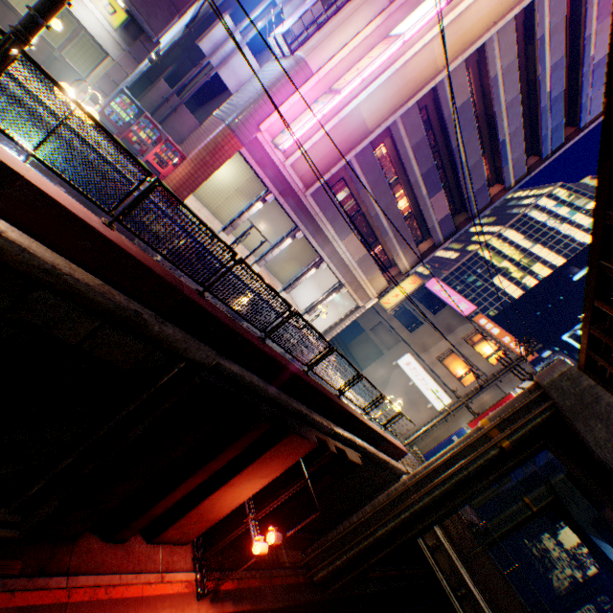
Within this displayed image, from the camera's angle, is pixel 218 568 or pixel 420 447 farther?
pixel 420 447

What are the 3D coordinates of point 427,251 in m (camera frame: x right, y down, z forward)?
(9.23, -4.20, 23.36)

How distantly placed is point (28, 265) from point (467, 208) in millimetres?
24287

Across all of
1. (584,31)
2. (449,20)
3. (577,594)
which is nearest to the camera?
(449,20)

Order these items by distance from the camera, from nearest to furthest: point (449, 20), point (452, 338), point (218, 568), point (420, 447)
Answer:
point (218, 568) → point (449, 20) → point (420, 447) → point (452, 338)

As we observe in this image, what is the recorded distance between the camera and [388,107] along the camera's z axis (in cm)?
1620

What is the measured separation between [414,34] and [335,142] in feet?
17.3

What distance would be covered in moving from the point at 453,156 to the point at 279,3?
42.3ft

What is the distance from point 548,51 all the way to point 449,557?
27.3m

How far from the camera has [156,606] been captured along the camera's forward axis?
868 centimetres

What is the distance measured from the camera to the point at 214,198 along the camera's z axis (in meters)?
22.7

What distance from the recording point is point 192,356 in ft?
23.0

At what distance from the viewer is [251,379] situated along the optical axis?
8.23 m

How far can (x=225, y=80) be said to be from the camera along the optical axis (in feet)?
56.1

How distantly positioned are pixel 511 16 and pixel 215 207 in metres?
20.2

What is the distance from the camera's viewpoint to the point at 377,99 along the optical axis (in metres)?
15.8

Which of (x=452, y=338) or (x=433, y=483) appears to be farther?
(x=452, y=338)

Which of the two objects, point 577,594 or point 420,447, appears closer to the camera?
point 420,447

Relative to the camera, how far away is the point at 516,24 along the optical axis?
56.8 ft

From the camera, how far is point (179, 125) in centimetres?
1748

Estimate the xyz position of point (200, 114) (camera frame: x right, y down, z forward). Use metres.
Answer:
(-7.18, -13.02, 20.78)

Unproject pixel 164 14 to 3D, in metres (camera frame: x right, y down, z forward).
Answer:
(-5.00, -10.24, 10.77)

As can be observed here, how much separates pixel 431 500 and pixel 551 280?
57.0m
